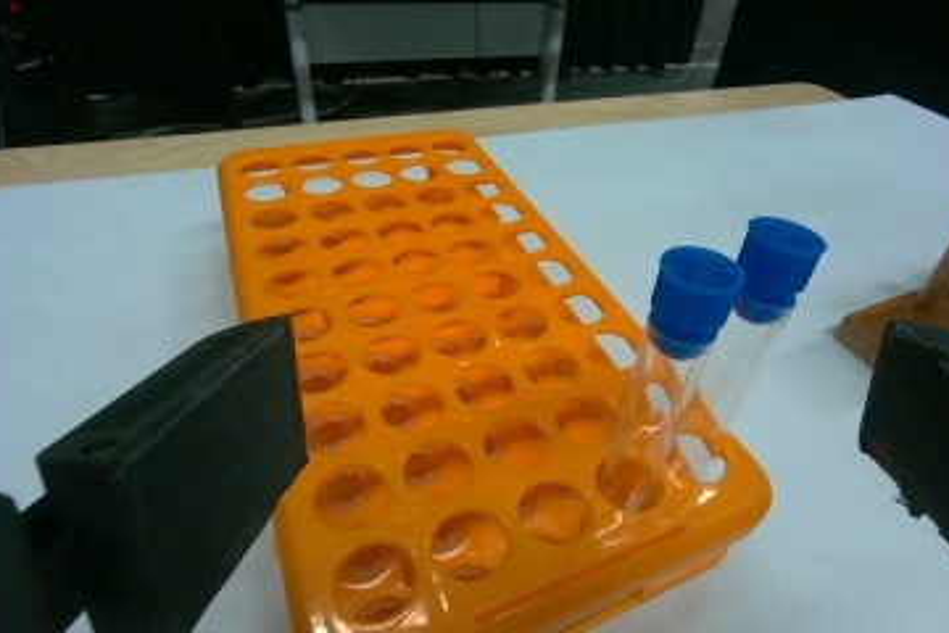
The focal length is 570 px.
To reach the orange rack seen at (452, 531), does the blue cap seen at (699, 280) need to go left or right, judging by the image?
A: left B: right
A

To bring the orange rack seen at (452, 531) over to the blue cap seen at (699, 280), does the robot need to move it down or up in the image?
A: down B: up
B

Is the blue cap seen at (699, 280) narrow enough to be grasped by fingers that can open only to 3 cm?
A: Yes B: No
A

